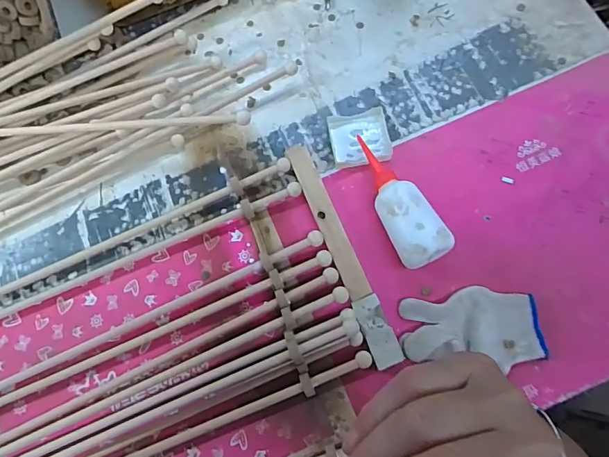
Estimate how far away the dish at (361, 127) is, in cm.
57.5
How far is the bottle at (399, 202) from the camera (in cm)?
53.2
